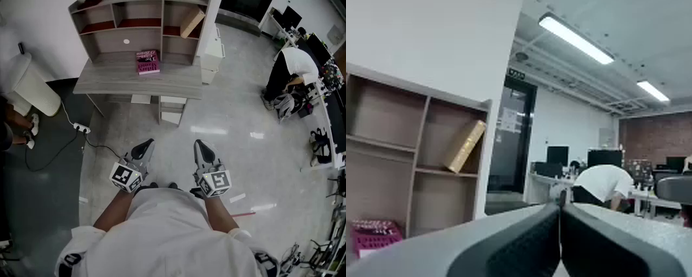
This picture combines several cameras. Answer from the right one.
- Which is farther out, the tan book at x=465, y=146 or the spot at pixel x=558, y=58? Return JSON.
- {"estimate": "spot at pixel x=558, y=58"}
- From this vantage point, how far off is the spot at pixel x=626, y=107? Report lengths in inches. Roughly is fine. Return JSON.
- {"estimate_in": 202}
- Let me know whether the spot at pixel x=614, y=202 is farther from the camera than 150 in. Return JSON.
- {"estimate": false}
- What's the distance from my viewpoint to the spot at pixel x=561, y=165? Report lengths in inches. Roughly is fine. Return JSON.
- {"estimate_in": 135}
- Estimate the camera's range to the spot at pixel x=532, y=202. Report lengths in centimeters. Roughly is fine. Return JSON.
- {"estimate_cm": 410}
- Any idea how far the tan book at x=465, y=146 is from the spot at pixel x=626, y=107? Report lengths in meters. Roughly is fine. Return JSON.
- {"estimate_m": 5.54}
